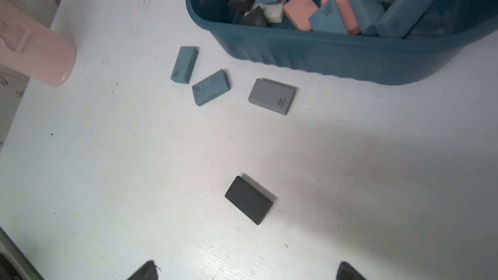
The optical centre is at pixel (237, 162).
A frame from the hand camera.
<question>Report the 3D vector pointing from the gripper's fingertips to the black eraser. Axes: x right, y down, z forward. Units: centimetres.</question>
<answer>(0.5, -1.5, 9.9)</answer>
<question>Locate the blue erasers relative to the gripper fingertips. Express the answer as x, y, z in centimetres on the camera axes x right, y down, z forward.</question>
<answer>(-3.8, -13.3, 13.7)</answer>
